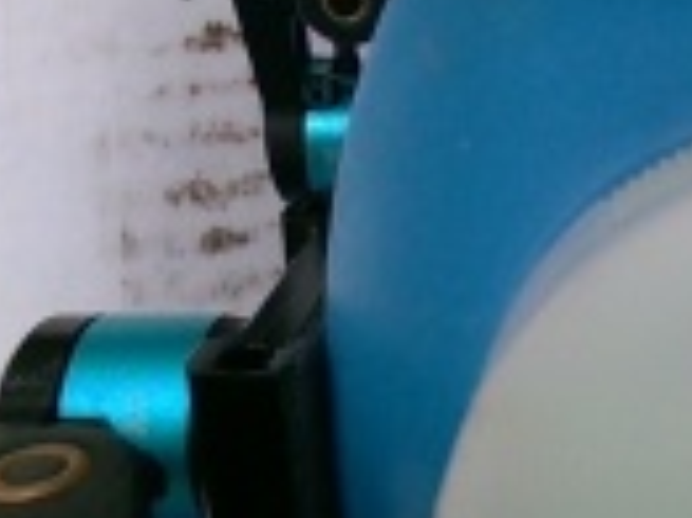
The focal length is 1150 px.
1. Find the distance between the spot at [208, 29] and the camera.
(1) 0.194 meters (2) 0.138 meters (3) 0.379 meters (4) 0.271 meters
(4)
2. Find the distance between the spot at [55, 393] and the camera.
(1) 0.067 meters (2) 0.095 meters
(2)
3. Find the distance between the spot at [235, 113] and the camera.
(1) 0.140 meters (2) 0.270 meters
(2)
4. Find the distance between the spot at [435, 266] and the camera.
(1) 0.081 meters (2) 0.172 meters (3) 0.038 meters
(1)
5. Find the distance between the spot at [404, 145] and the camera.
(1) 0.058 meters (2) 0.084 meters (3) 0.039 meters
(2)
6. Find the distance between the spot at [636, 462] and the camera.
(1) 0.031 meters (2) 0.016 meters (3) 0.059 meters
(3)
